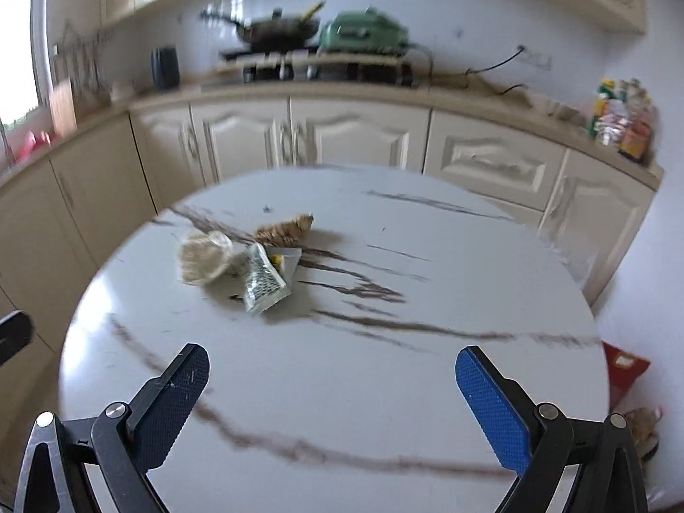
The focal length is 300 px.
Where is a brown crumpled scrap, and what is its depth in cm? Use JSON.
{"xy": [286, 230], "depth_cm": 28.8}
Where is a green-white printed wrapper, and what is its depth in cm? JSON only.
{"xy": [263, 285], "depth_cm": 24.9}
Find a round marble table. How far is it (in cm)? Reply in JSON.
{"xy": [333, 386], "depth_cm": 19.2}
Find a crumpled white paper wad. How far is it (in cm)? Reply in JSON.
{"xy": [205, 260], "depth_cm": 24.6}
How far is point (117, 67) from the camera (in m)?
1.091
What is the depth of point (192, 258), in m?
0.244
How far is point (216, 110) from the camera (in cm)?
82.2
